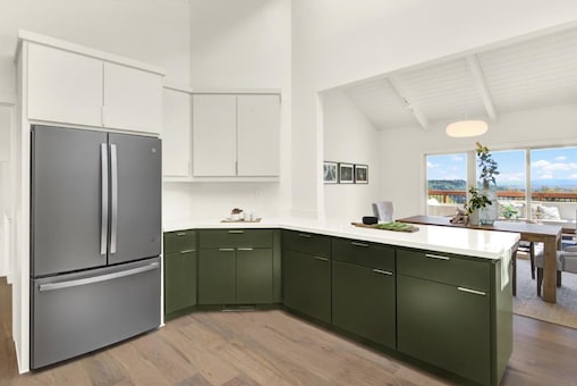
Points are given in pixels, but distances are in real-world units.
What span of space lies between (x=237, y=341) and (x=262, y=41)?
10.9ft

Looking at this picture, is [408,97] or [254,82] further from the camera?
[408,97]

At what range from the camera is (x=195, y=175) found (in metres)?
3.63

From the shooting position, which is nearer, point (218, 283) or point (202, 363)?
point (202, 363)

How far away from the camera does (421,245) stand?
2.19 m

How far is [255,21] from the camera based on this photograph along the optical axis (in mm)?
3921

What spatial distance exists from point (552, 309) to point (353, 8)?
12.2 feet

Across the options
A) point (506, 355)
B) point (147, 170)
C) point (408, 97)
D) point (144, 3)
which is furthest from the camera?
point (408, 97)

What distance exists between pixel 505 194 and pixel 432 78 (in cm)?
269

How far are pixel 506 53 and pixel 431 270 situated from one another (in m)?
4.01

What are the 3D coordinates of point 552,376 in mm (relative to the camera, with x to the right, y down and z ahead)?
(1792, 1239, 2182)

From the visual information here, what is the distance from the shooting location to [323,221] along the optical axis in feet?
11.3

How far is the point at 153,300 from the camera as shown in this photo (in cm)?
292

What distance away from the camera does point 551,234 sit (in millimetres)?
3507

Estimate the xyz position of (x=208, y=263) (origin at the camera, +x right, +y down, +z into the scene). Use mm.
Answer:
(-812, 713, 3273)

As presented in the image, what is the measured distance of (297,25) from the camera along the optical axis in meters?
3.83

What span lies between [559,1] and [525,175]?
15.2 feet

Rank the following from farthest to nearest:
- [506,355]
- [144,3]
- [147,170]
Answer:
1. [144,3]
2. [147,170]
3. [506,355]

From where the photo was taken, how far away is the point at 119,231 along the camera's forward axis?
2.67 m

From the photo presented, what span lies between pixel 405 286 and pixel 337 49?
2.48 meters

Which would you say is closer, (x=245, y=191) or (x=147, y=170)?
(x=147, y=170)

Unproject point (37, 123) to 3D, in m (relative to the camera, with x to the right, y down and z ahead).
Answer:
(-1.82, -0.51, 2.34)

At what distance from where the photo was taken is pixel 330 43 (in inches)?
136
